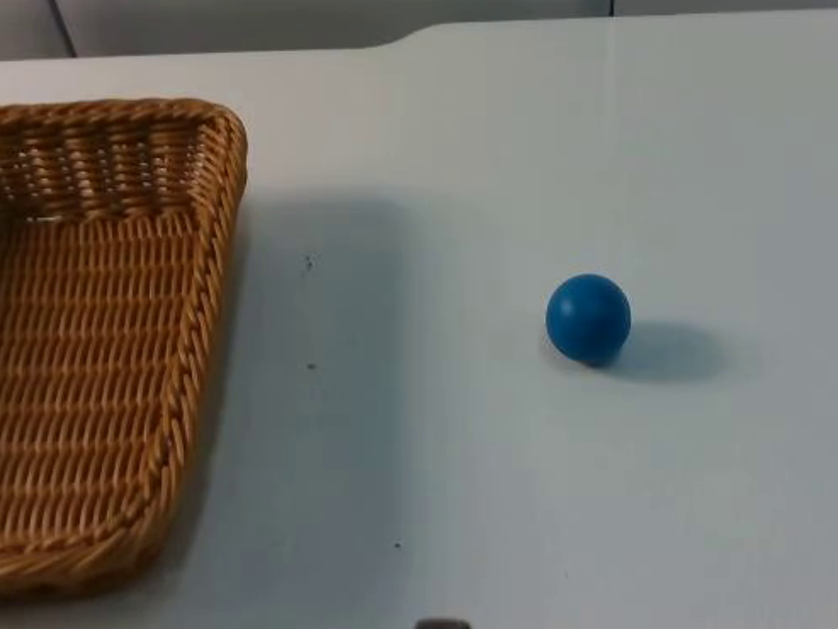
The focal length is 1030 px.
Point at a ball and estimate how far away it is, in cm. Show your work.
Position in the image: (588, 315)
Endpoints: (574, 361), (602, 276)
Span in pixels = sqrt((602 - 574)**2 + (361 - 276)**2) = 89 px
Actual span ~ 4.4 cm
Depth = focal length * actual span / span in pixels = 1030 * 4.4 / 89 = 50.9 cm
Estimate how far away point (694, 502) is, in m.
0.469
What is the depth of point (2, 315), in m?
0.545
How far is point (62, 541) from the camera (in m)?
0.415
